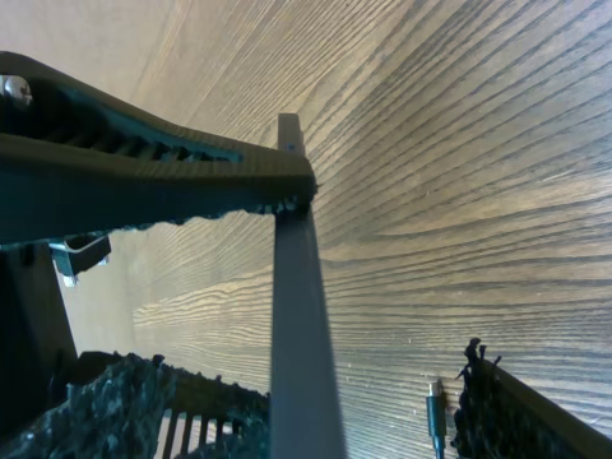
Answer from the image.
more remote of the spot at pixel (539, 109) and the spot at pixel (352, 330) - The spot at pixel (352, 330).
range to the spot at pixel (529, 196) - 7.3 in.
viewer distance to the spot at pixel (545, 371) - 7.2 in.
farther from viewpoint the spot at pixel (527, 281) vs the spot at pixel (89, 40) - The spot at pixel (89, 40).
